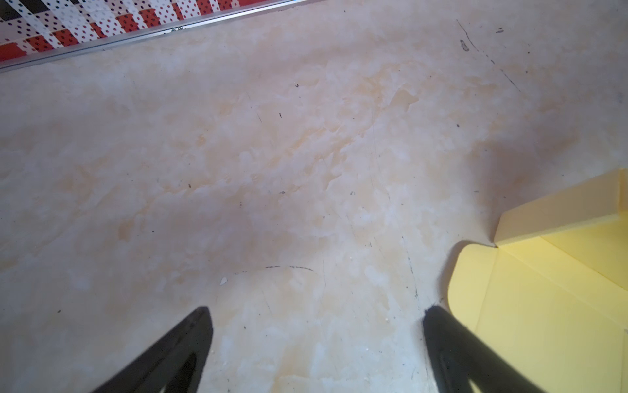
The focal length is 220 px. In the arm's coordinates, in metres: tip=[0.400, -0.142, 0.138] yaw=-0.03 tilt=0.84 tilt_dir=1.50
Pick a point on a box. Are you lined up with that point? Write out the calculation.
Box: at (530, 306)
Where the gripper would land if lowered vertically: (310, 303)
Error right in the picture ≈ 0.224 m
Error up in the picture ≈ -0.004 m
Picture right, in the arm's axes = (cos(yaw), sin(yaw)) = (cos(-0.03), sin(-0.03)) = (1.000, -0.030)
Picture up, in the arm's axes = (-sin(yaw), cos(yaw)) = (0.030, 1.000)
Move = error right × picture right + error up × picture up = 0.224 × (1.000, -0.030) + (-0.004) × (0.030, 1.000) = (0.224, -0.011) m
Goal = tip + move = (0.400, -0.142) + (0.224, -0.011) = (0.624, -0.153) m
Length of the move = √(0.224² + (-0.011)²) = 0.224 m
Lined up (within 0.02 m)? 0.224 ≥ 0.02, so no
